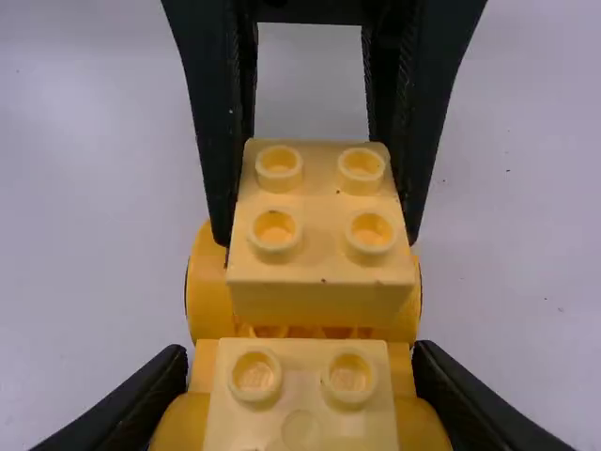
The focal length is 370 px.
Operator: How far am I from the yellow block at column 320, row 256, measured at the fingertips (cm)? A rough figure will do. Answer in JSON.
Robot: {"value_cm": 4}
